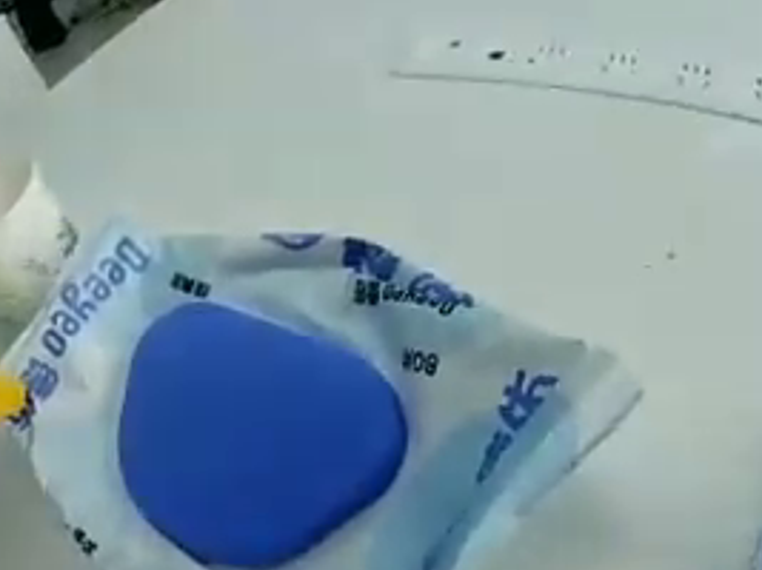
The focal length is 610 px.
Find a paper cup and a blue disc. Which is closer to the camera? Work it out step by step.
Paper cup: at (1, 246), depth ≈ 19.5 cm
Blue disc: at (261, 431), depth ≈ 15.9 cm
Compare the depths: 15.9 < 19.5
Answer: blue disc
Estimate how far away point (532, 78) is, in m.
0.285
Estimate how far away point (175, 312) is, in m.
0.198
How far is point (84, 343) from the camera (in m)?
0.202
